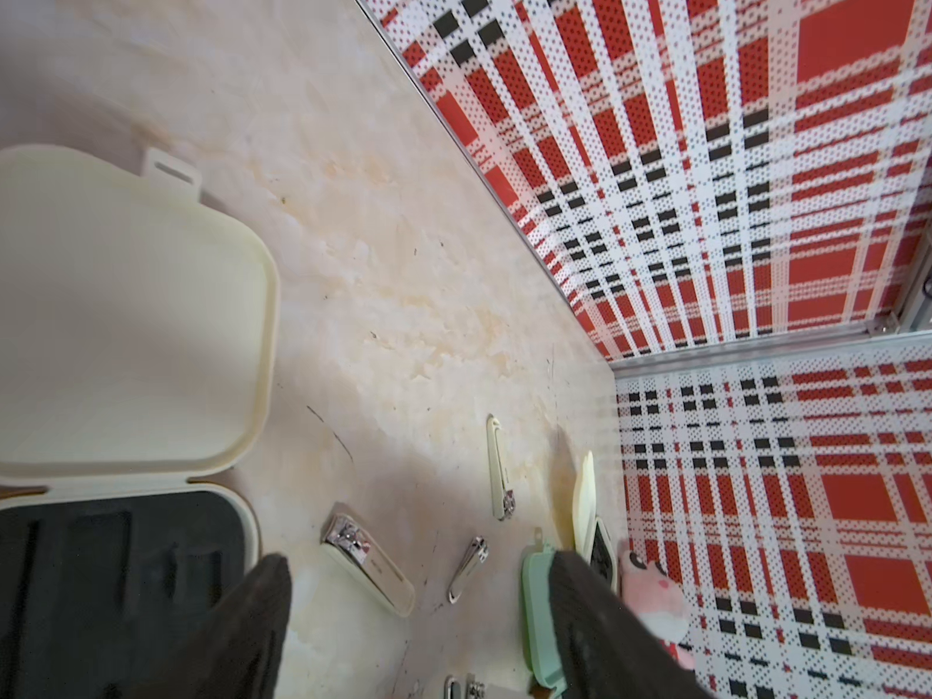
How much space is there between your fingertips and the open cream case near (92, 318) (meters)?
0.14
